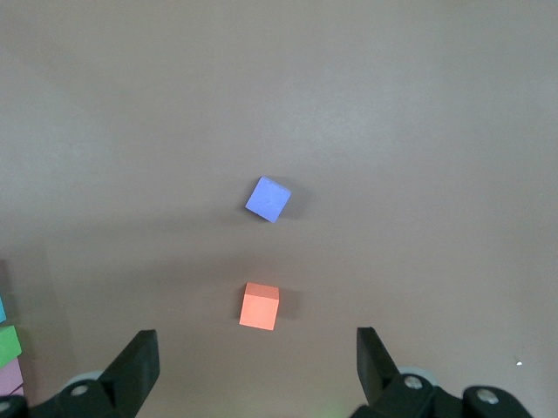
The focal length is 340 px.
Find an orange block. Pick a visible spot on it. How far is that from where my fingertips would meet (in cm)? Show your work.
Where the fingertips would meet: pixel (258, 333), depth ≈ 16.4 cm
Orange block: pixel (261, 307), depth ≈ 60.4 cm
Ahead = object depth - fingertip depth = 60.4 - 16.4 = 44.0 cm
Right of the fingertips ≈ -2.5 cm
Down from the fingertips ≈ 11.5 cm
Straight-line distance = √(ahead² + right² + down²) = √(44.0² + (-2.5)² + 11.5²) = 45.5 cm
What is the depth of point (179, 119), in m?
0.608
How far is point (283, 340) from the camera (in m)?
0.673
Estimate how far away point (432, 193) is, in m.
0.626
